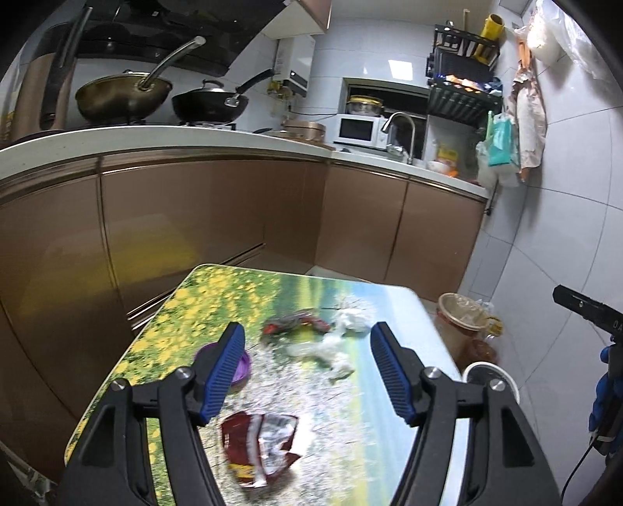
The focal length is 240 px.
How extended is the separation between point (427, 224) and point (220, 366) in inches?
51.18

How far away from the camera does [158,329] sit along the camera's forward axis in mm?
368

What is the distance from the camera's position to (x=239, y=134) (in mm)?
567

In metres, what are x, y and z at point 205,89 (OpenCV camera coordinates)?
(-0.372, -0.620, 0.634)

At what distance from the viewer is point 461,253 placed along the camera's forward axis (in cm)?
112.9

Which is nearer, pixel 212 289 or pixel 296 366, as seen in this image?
pixel 296 366

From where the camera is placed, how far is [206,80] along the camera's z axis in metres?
0.676

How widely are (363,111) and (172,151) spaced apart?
165.8 cm

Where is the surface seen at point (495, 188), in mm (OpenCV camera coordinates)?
(890, -350, 844)

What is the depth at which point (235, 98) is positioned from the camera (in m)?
0.684

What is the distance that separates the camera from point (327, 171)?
4.225 ft

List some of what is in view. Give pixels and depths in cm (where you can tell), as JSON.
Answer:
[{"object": "crumpled snack wrapper", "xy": [262, 444], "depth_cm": 21.0}, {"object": "table", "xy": [397, 459]}, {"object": "purple lid", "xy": [241, 369]}]

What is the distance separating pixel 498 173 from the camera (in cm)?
76.4

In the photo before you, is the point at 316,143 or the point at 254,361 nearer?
the point at 254,361

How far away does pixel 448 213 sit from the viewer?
1095mm

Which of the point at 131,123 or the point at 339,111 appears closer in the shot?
the point at 131,123

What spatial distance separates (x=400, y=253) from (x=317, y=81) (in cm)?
153.5

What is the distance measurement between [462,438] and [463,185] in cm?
116.7
